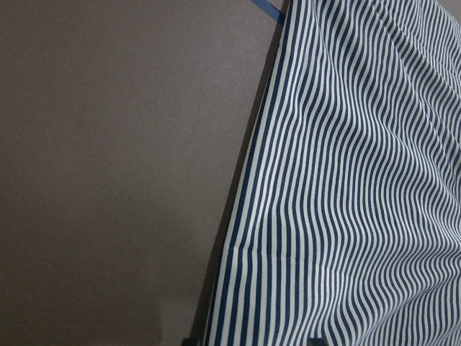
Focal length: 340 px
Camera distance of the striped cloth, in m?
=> 0.230m
